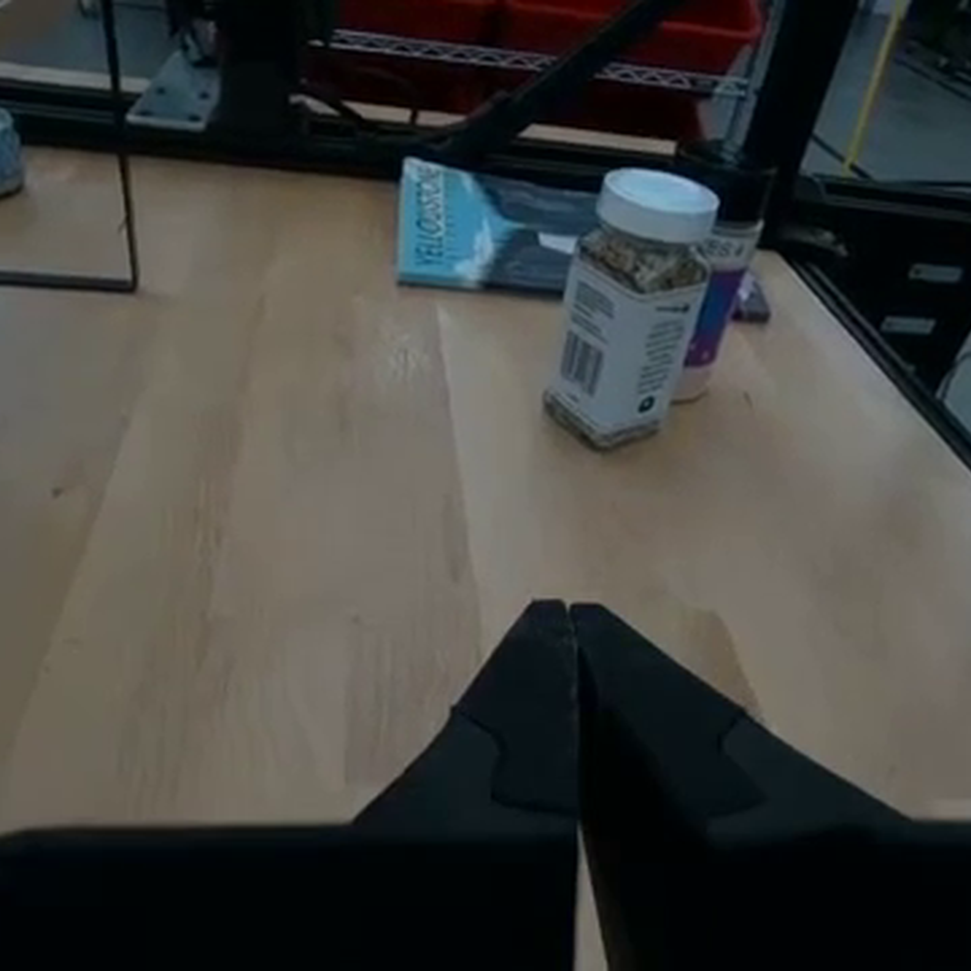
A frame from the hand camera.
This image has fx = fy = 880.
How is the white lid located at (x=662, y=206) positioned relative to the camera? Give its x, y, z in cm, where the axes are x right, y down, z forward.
(6.0, -10.6, 32.0)

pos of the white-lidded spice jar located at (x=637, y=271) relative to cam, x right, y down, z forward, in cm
(5.3, -8.5, 33.2)

